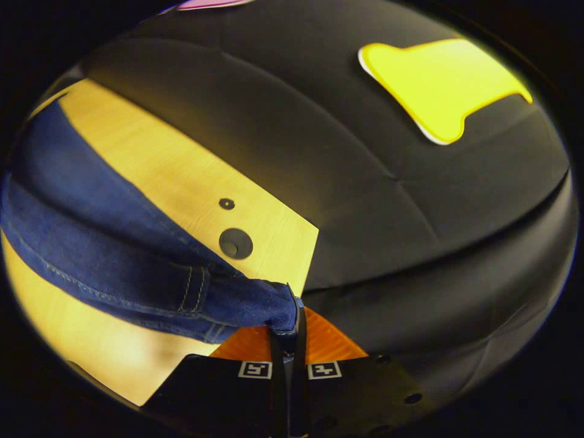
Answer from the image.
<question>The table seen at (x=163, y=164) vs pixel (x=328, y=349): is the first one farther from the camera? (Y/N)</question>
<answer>Y</answer>
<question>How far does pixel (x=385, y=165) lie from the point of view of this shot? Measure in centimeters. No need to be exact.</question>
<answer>That's 32 cm.</answer>
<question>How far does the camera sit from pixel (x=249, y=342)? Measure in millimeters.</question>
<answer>I'd estimate 87 mm.</answer>
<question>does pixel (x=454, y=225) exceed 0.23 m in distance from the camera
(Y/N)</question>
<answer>Y</answer>
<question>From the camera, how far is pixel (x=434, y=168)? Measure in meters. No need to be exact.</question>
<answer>It's roughly 0.28 m from the lens.</answer>
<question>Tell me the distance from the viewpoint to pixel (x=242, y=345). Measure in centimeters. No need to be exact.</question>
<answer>Depth: 8 cm.</answer>
